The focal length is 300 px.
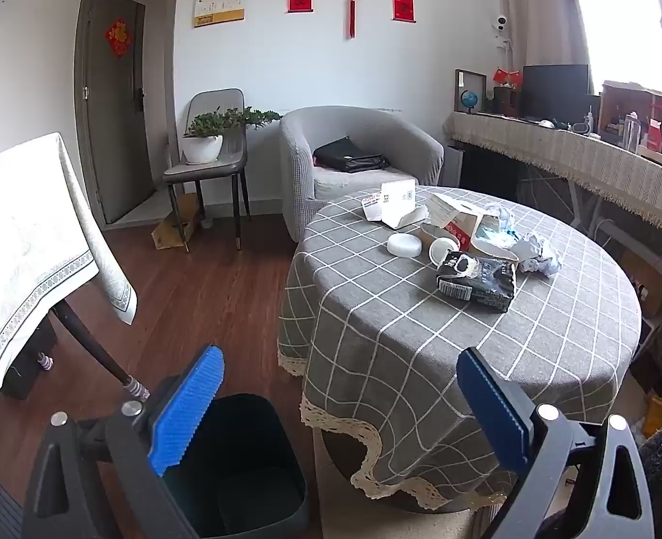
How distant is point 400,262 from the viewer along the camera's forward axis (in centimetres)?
30.1

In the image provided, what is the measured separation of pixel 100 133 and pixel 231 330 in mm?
2051

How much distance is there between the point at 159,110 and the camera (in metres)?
2.124

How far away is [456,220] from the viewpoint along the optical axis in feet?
1.084

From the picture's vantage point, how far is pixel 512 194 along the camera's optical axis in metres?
1.613

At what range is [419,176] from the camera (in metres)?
1.250

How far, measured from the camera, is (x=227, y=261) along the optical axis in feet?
4.389

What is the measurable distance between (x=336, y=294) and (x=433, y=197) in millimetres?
196

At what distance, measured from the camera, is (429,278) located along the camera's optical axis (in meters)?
0.275

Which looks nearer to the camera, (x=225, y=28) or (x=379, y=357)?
(x=379, y=357)

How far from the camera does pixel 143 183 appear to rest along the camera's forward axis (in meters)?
2.300

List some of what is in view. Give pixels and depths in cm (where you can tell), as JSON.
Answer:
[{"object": "pale cloth", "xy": [20, 254]}, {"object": "grey armchair", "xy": [409, 147], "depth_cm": 128.2}, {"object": "long cluttered desk", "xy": [603, 163]}, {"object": "plant", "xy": [206, 149], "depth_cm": 129.2}, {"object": "dark green bin", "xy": [245, 465], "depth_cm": 51.8}, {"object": "round table", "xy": [556, 331], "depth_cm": 19.9}]

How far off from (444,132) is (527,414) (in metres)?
1.976

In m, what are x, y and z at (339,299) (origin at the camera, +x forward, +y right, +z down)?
(0.249, 0.007, 0.026)

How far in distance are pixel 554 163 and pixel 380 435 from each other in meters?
1.166

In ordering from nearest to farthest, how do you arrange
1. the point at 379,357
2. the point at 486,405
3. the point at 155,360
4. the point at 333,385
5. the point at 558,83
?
the point at 486,405, the point at 379,357, the point at 333,385, the point at 155,360, the point at 558,83

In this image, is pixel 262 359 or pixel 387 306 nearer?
pixel 387 306

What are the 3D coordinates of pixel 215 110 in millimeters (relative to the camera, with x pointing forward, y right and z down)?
(1383, -649, -883)
